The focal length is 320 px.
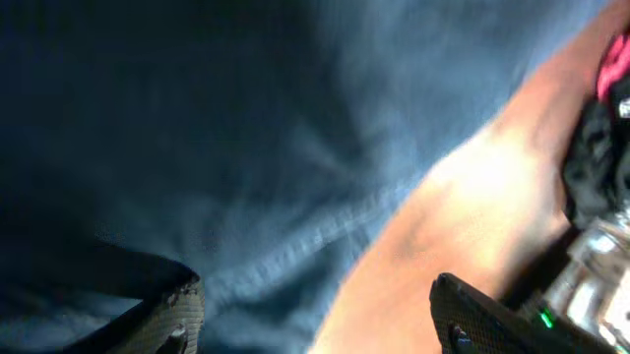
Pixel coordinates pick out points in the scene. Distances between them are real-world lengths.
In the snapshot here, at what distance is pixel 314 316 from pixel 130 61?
0.377ft

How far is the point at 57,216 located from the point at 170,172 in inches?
1.01

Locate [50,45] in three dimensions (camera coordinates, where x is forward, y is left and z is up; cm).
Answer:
(6.1, 5.1, 2.6)

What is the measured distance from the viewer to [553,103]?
22.1 cm

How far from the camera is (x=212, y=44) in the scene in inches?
3.08

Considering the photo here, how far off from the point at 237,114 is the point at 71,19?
0.129 feet

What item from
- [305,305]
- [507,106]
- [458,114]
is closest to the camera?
[305,305]

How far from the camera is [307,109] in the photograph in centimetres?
10.1

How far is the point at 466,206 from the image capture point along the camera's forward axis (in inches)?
7.60

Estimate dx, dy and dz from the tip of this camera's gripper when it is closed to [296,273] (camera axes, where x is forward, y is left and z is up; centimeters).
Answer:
(2.6, 0.6, -0.3)

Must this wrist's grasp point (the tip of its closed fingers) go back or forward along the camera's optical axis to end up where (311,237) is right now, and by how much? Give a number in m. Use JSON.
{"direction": "forward", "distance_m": 0.025}

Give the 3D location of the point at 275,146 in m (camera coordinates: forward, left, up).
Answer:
(0.098, 0.012, 0.010)

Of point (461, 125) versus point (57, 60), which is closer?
point (57, 60)

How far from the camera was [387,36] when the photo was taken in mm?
111

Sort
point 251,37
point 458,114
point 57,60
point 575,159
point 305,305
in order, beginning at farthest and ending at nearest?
point 575,159, point 458,114, point 305,305, point 251,37, point 57,60

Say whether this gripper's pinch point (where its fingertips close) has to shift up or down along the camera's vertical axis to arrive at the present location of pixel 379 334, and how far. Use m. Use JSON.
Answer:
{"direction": "down", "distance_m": 0.056}

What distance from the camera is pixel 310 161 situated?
0.11 meters

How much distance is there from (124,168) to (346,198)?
76mm

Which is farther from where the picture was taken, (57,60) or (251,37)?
(251,37)

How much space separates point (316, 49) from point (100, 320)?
0.10m

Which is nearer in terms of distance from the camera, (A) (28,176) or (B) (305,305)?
(A) (28,176)

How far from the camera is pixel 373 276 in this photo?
0.16m

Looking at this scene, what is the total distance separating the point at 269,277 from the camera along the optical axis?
0.374 feet

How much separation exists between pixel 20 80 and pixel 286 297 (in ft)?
0.33

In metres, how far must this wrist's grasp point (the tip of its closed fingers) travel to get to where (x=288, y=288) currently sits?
0.03

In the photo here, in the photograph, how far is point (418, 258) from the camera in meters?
0.18

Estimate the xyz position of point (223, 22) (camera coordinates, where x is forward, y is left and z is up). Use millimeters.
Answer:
(78, 23, 38)
